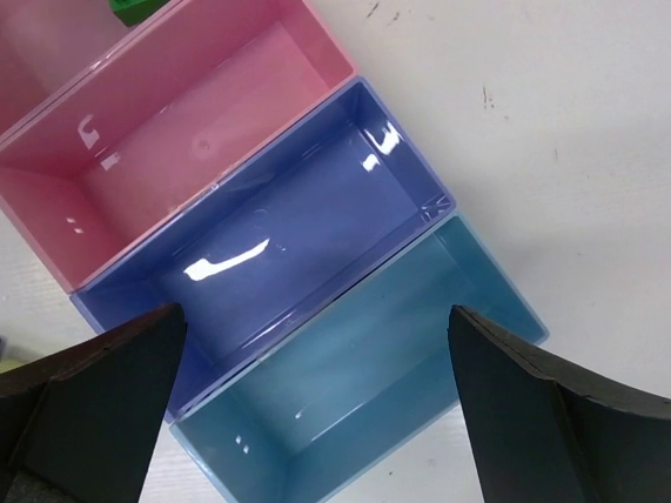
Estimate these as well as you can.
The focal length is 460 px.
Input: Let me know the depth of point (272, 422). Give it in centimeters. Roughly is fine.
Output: 28
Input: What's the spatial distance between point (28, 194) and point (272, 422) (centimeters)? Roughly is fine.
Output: 18
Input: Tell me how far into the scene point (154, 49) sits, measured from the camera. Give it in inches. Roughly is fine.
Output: 9
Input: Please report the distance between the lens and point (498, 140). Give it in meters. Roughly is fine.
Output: 0.28
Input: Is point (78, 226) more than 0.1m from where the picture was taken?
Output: Yep.
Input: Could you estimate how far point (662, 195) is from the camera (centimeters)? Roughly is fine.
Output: 28
